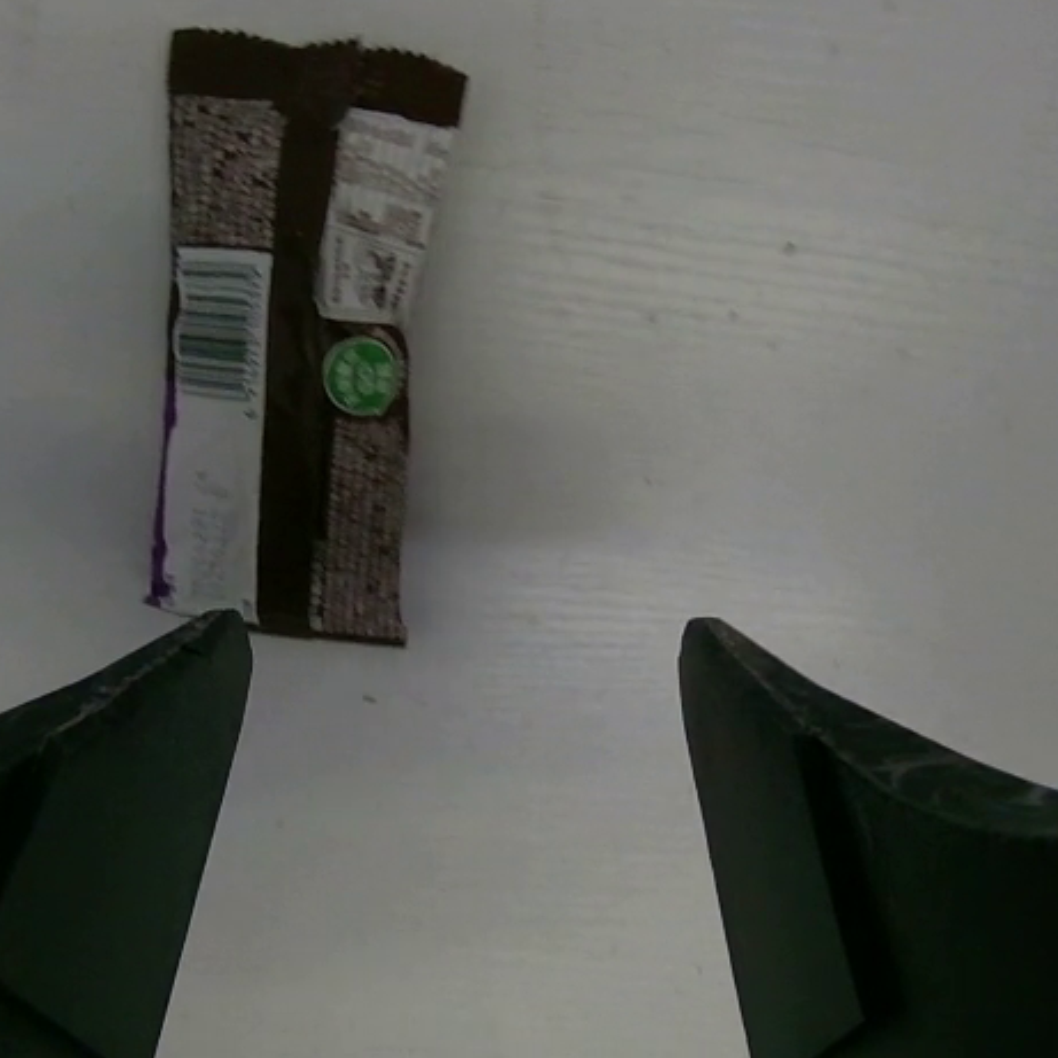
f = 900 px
Q1. What's the depth to the round green sticker? Tell me briefly.
A1. Approximately 19.2 cm.

Q2. How wide is the round green sticker where the fingers would close on it? Tell me briefly.
A2. 1.8 cm

